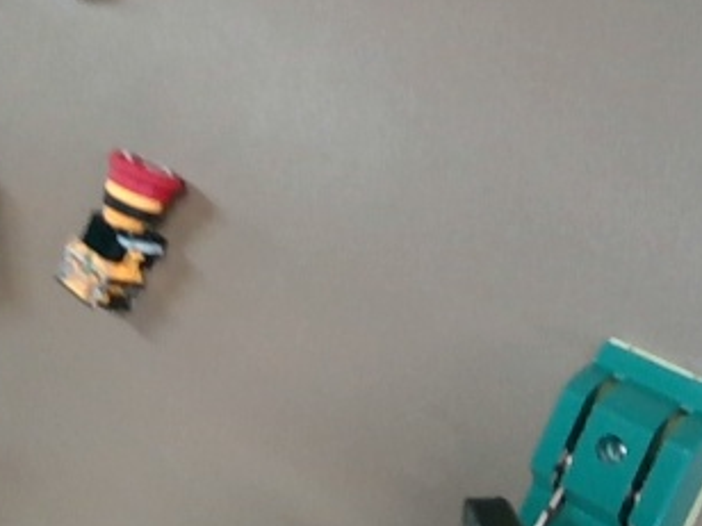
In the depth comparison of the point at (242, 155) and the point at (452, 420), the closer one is the point at (452, 420).
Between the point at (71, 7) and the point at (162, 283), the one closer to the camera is the point at (162, 283).
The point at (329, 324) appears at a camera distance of 384mm.
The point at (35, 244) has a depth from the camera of 491mm.
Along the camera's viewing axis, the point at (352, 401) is 371mm out.
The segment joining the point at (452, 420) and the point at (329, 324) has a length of 69mm.
